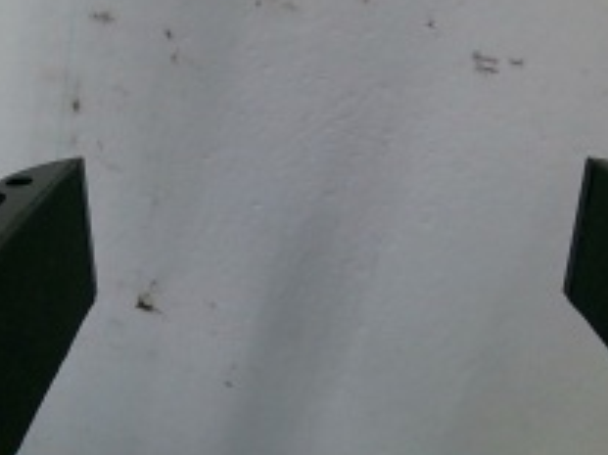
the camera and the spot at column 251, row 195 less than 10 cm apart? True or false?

False

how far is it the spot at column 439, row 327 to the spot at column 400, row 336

About 14 mm apart.

